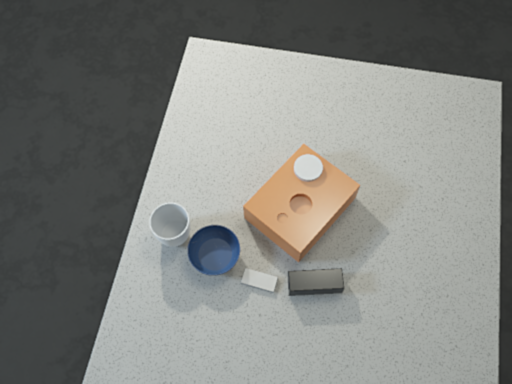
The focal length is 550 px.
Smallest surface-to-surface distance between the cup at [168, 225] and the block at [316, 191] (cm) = 8.4
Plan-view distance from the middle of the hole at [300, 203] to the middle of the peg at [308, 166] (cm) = 6.1
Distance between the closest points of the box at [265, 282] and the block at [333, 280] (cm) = 1.4
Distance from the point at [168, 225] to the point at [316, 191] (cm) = 24.3
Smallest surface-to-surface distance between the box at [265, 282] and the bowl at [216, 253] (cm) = 1.9
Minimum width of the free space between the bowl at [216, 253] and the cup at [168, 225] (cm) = 0.6
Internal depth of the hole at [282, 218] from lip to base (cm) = 0.3
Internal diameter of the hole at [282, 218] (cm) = 1.7
